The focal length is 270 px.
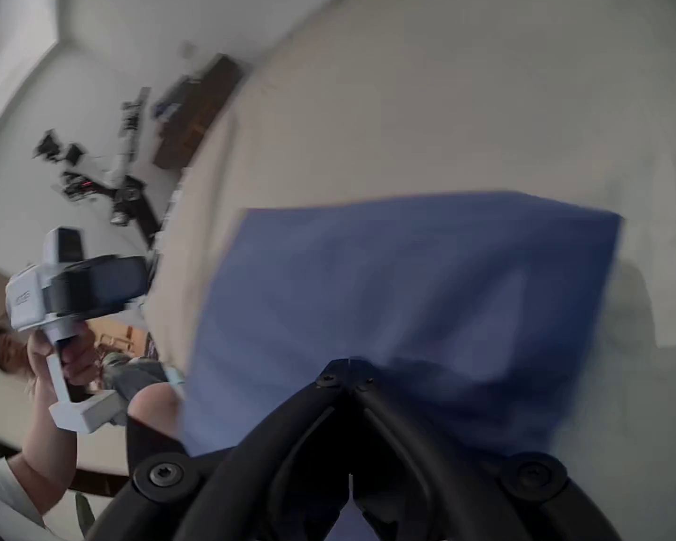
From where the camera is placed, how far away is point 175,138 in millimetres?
1395

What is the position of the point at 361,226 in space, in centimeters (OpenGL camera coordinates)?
(1.4, 2.8, -16.5)

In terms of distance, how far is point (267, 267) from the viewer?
22.9 centimetres

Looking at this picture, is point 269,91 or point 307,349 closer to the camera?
point 307,349

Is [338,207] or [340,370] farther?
[338,207]

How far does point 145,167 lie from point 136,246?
69.0 centimetres

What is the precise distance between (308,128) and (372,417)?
0.29 m

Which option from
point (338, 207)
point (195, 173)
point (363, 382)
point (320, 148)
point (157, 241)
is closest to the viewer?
point (363, 382)

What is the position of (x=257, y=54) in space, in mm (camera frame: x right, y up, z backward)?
(-529, 1342, -1268)

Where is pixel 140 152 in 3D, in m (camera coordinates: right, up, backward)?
(-1.713, 0.966, -1.748)

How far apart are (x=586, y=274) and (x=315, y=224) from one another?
172 millimetres

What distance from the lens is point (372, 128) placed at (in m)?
0.19

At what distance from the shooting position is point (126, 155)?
3.654 ft

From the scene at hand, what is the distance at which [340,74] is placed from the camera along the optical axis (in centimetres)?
27.4

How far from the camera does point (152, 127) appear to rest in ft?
5.62

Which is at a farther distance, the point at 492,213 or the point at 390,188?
the point at 390,188

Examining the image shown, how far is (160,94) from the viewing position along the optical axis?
173.7 centimetres

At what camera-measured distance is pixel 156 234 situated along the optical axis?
144.2cm

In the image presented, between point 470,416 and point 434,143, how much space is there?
5.89 inches

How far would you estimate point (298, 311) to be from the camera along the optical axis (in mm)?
185

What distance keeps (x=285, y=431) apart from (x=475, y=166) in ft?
0.47

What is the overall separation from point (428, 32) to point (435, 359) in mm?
289

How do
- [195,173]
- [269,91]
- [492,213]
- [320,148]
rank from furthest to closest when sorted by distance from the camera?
[195,173]
[269,91]
[320,148]
[492,213]
